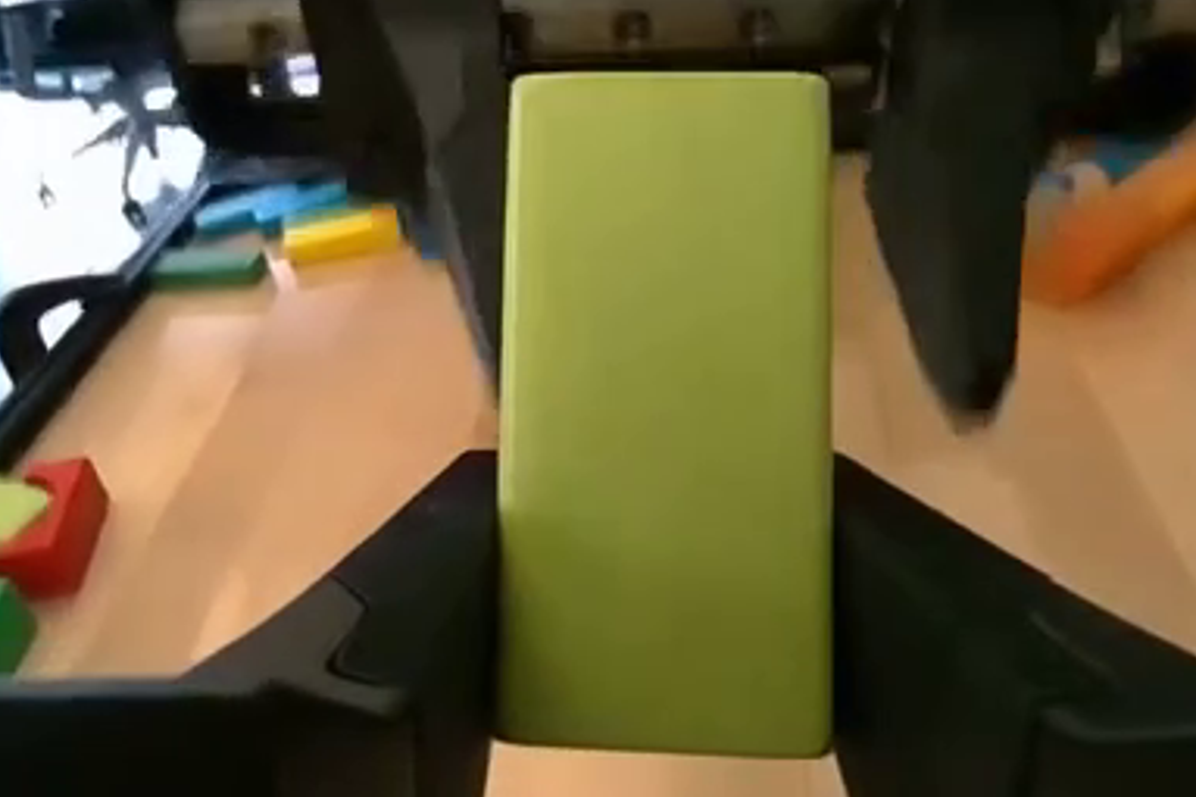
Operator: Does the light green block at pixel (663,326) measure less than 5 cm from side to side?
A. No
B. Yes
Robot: B.
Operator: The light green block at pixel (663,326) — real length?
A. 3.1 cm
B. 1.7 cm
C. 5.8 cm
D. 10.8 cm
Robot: C.
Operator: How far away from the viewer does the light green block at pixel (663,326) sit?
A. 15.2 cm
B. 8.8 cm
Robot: B.
